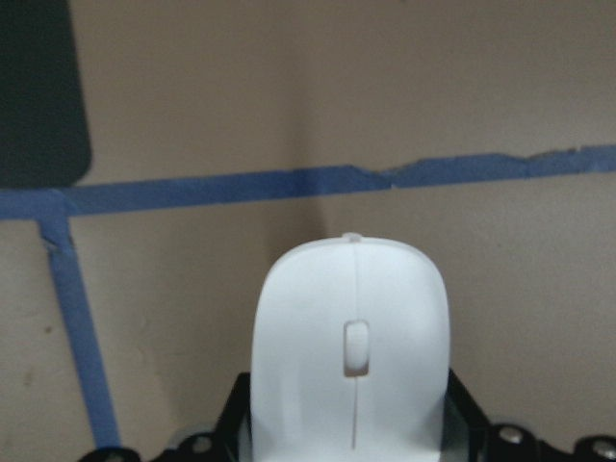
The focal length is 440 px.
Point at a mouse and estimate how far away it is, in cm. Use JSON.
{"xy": [349, 368], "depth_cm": 12.7}
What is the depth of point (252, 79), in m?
0.142
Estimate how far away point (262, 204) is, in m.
0.154
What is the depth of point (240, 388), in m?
0.139
